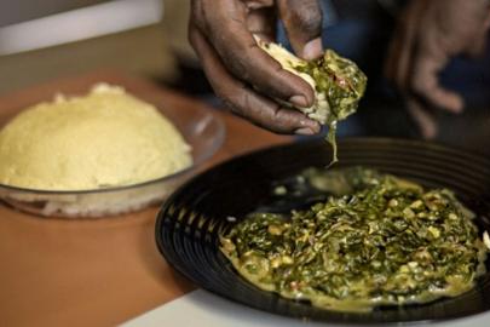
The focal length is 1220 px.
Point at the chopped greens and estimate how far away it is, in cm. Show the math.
Location: (362, 245)
Opposite edges: (222, 247), (488, 237)
Size in the image = sqrt((488 - 222)^2 + (247 - 237)^2) = 266 px
Real size: about 15.6 cm
Distance from the camera = focal length * real size / size in the image = 1220 * 15.6 / 266 = 71.5 cm
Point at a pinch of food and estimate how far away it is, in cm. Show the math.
Location: (324, 85)
Opposite edges: (255, 36), (352, 113)
Size in the image = sqrt((352 - 255)^2 + (113 - 36)^2) = 124 px
Real size: about 7.5 cm
Distance from the camera = focal length * real size / size in the image = 1220 * 7.5 / 124 = 73.8 cm
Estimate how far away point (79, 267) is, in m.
0.748
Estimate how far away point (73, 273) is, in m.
0.741
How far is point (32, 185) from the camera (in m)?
0.805
